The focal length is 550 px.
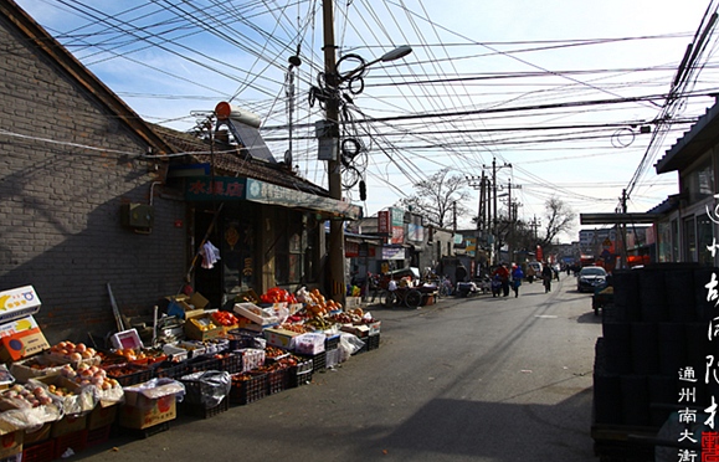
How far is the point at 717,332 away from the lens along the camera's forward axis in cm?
505

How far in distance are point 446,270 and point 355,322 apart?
80.4 ft

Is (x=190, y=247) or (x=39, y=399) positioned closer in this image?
(x=39, y=399)

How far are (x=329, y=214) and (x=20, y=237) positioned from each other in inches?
337

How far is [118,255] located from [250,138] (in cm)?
881

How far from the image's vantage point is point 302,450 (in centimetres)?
586

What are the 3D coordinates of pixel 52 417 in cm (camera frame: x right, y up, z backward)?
(-310, -189, -547)

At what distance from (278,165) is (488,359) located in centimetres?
1048

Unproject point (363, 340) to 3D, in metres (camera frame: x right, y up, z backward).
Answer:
(0.08, -2.43, -12.13)

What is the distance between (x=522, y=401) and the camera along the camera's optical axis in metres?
7.83

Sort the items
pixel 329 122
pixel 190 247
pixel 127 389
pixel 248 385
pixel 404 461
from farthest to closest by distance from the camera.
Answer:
pixel 329 122, pixel 190 247, pixel 248 385, pixel 127 389, pixel 404 461

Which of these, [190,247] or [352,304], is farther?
[352,304]

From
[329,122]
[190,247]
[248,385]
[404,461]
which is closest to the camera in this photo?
[404,461]

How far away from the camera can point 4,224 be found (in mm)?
8016

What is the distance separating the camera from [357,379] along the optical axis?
943cm

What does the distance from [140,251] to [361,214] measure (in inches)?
315

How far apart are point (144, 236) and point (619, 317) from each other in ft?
27.9

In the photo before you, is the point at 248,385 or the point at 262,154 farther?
the point at 262,154

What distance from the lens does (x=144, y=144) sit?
35.1 feet

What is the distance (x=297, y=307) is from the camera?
13349 millimetres

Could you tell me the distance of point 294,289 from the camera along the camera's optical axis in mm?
16490

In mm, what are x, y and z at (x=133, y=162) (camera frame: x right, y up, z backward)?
(-4339, 1321, -10437)

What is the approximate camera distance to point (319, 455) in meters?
5.70
